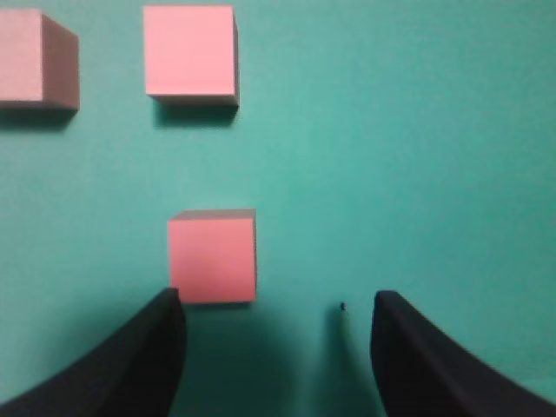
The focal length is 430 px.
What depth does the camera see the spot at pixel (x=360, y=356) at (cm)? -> about 18.6 cm
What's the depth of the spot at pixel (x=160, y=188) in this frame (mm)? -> about 179 mm
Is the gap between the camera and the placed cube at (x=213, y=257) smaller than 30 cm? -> yes
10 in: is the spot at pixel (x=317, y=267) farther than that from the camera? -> no
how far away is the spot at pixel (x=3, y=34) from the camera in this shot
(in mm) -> about 139 mm
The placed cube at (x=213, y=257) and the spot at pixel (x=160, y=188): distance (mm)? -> about 48 mm
